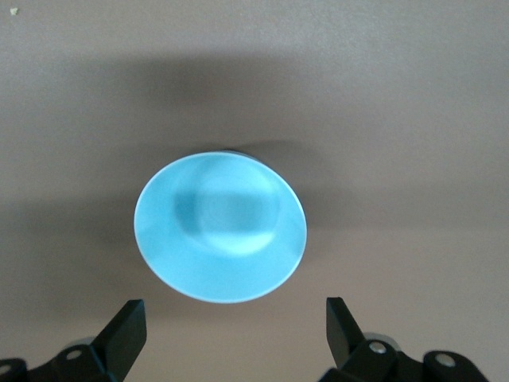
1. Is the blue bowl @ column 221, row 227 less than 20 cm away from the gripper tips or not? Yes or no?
yes
